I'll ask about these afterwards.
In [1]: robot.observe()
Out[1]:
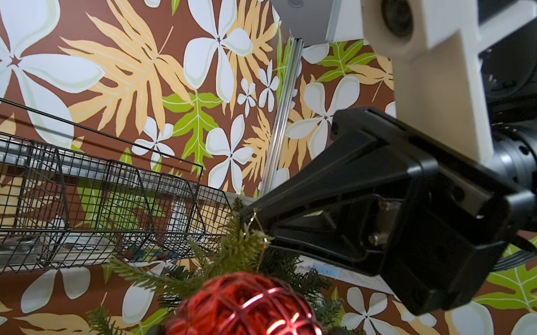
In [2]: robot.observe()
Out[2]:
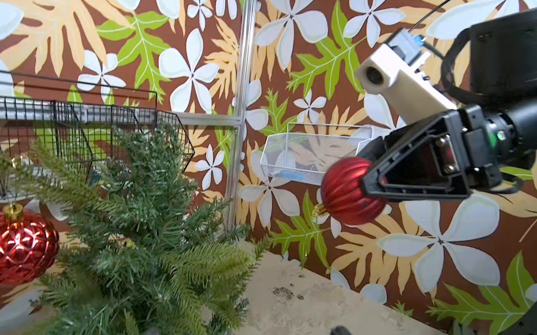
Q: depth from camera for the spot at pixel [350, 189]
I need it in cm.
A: 23.5
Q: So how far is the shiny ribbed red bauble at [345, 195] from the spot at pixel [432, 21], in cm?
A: 63.5
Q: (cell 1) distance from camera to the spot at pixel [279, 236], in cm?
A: 13.6
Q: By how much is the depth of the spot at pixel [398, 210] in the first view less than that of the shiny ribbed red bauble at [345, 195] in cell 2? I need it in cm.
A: 10.5
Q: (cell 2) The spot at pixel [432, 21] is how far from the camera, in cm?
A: 68.5
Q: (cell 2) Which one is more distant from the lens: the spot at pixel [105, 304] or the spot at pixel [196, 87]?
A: spot at pixel [196, 87]
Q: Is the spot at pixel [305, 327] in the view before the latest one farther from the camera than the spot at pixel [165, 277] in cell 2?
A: No
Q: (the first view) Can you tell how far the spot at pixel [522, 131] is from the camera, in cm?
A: 16.4
